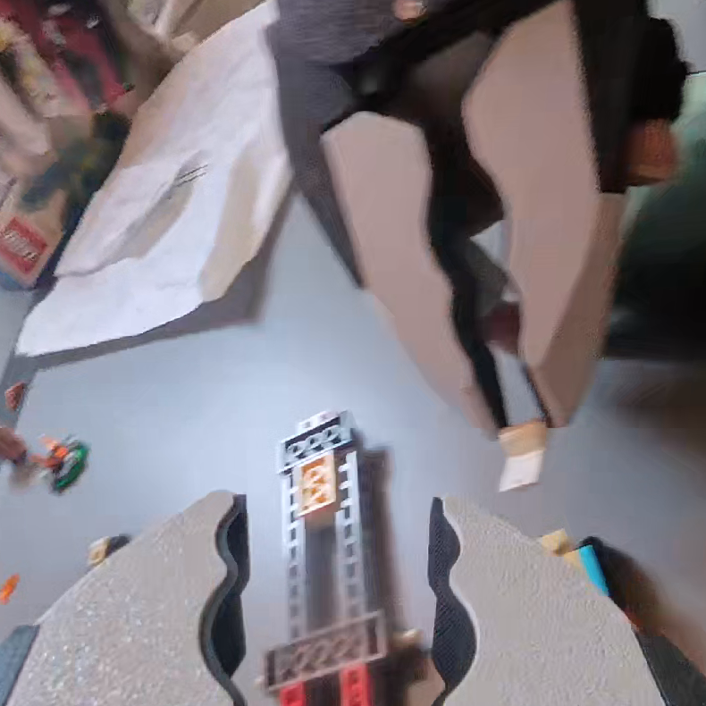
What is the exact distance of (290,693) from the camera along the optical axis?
0.21m

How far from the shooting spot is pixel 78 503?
0.38 metres

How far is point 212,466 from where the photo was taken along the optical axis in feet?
1.09

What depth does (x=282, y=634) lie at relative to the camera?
24.9 centimetres

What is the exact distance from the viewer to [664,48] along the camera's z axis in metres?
0.20

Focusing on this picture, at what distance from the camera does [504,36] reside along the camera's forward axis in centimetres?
19.0

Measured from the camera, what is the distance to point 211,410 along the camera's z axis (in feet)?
1.18

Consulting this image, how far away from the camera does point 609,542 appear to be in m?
0.21

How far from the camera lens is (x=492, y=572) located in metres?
0.10
